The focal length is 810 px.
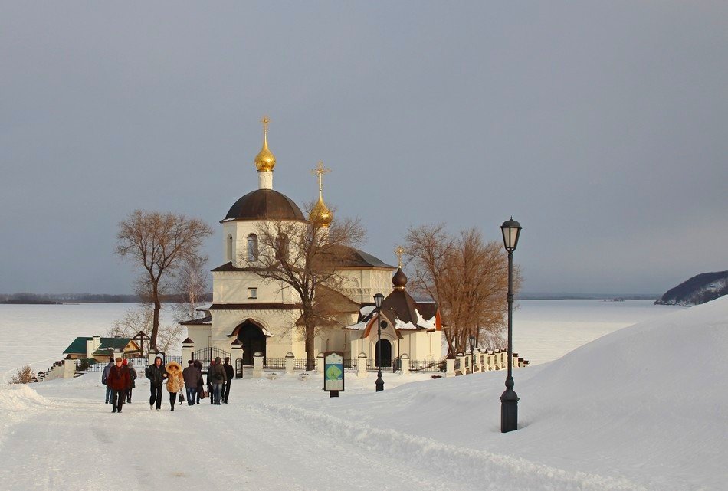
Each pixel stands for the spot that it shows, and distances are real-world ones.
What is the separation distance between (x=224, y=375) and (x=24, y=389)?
6472 millimetres

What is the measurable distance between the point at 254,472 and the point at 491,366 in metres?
38.6

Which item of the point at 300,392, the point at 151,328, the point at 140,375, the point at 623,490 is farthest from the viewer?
the point at 151,328

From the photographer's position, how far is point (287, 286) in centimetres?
4425

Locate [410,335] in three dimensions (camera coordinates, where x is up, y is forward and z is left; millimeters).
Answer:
(-5106, 46250, -2640)

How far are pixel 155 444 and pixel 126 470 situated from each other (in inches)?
103

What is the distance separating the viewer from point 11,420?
1773 centimetres

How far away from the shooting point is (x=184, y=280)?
248ft

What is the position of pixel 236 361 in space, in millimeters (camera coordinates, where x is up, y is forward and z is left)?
(-5673, 39812, 6255)

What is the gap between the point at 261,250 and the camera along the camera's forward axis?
4484 centimetres

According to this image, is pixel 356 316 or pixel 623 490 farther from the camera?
pixel 356 316

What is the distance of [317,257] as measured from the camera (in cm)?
4306

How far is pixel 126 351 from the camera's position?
149 ft

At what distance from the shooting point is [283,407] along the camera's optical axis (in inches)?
791

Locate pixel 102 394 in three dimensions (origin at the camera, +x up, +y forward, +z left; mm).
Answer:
(-5744, 31375, 10111)

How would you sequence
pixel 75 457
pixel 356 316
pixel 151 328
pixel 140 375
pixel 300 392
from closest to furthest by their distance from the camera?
pixel 75 457, pixel 300 392, pixel 140 375, pixel 356 316, pixel 151 328

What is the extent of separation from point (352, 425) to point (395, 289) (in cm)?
3318

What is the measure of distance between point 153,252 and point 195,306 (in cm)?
2157

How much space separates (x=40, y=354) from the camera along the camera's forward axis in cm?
7381

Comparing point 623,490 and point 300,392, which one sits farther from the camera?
point 300,392

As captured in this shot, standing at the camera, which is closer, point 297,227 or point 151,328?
point 297,227

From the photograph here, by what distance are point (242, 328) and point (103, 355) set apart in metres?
9.94

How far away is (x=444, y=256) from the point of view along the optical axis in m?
57.5
